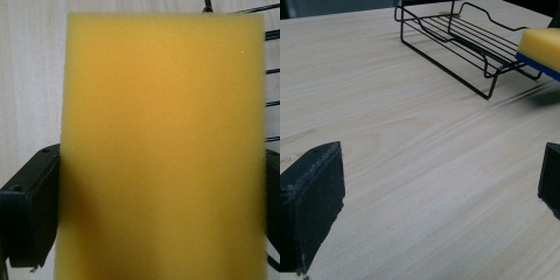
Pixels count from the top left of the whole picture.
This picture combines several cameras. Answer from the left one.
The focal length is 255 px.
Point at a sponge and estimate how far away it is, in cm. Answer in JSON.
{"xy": [162, 145], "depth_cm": 7.2}
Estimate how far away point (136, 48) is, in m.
0.075
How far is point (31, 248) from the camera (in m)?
0.062
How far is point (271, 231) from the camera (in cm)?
7.2
